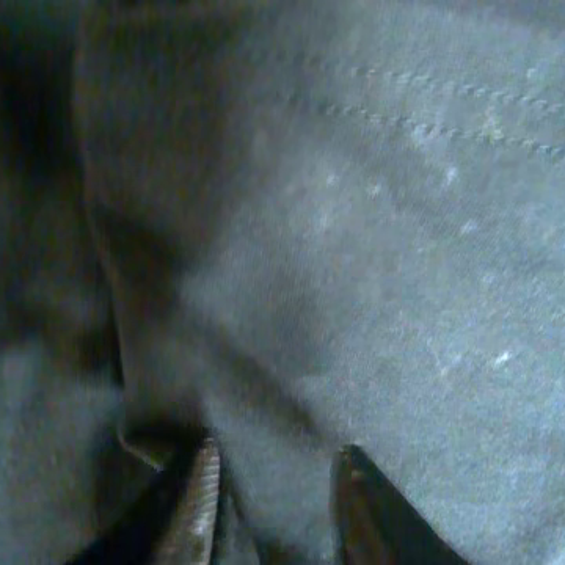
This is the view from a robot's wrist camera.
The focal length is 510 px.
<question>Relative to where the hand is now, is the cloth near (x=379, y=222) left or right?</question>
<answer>right</answer>
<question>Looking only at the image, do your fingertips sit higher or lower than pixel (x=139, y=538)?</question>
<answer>higher</answer>
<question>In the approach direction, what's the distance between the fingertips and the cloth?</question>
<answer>approx. 2.0 cm</answer>
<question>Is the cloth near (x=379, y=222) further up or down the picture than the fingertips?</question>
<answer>up</answer>
